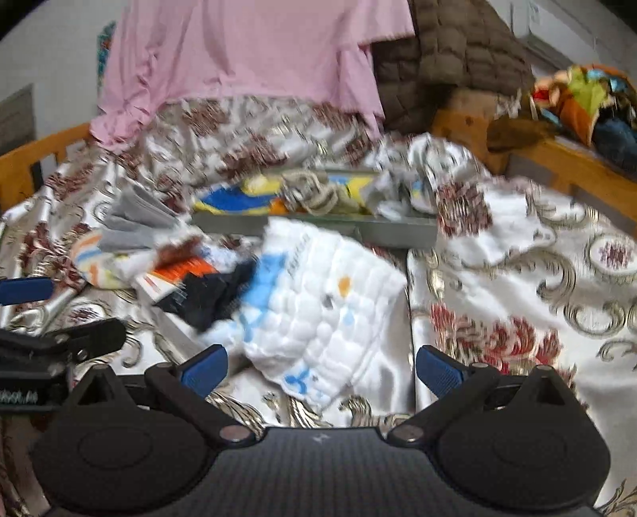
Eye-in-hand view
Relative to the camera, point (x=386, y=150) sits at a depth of 69.6 centimetres.
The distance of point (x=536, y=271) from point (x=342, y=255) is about 24.5 centimetres.
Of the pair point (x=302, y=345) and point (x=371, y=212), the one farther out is point (x=371, y=212).
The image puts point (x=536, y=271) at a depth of 28.1 centimetres.
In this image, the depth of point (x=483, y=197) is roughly 38.9 centimetres.
